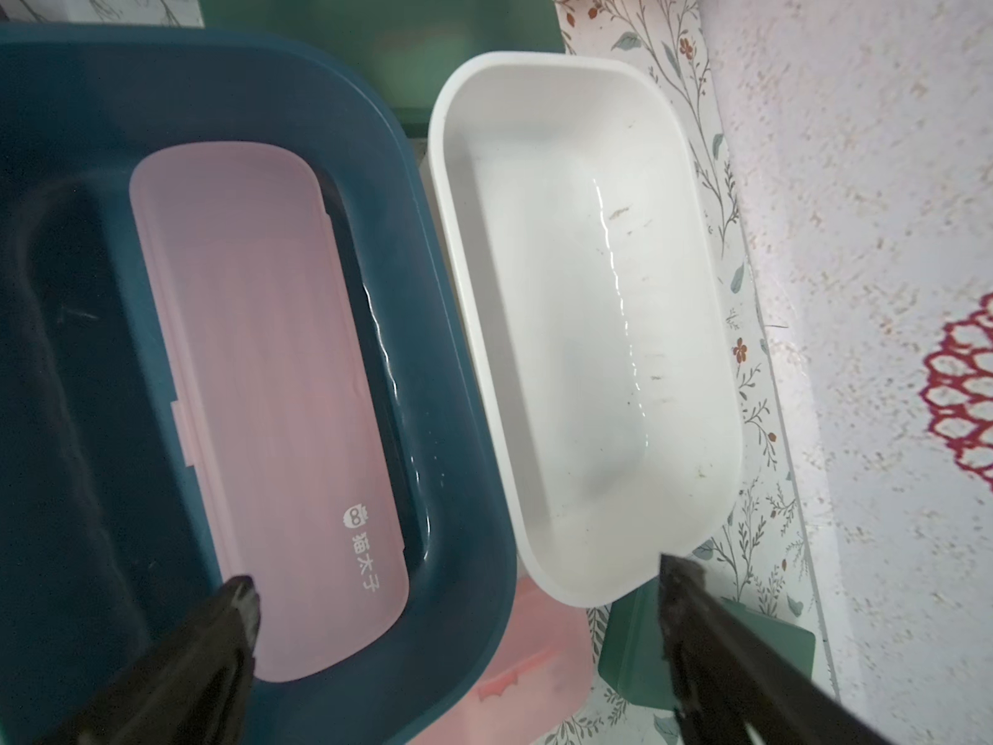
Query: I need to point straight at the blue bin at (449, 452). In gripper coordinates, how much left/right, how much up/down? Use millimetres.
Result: left: 6 millimetres and down: 33 millimetres
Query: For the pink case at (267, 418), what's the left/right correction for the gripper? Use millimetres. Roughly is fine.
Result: left: 84 millimetres
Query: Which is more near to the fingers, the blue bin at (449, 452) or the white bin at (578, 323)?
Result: the blue bin
